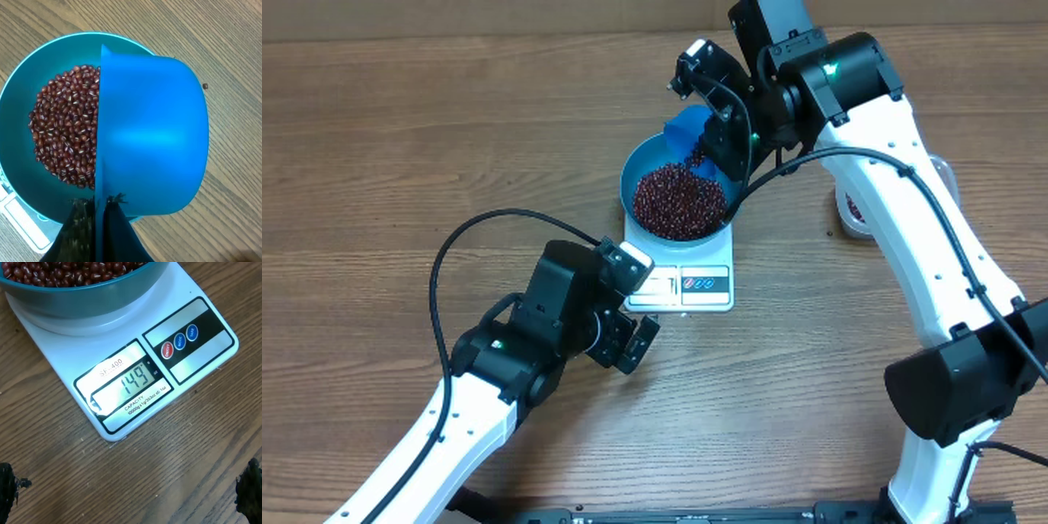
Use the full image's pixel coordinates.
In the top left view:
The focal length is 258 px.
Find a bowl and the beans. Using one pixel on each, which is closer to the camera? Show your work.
Bowl: at (6, 127), depth ≈ 22.9 cm
Beans: at (62, 127), depth ≈ 25.8 cm
Depths: 22.9 < 25.8
Closer: bowl
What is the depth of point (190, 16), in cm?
32.5
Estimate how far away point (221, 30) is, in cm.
32.3
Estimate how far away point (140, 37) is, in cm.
32.4
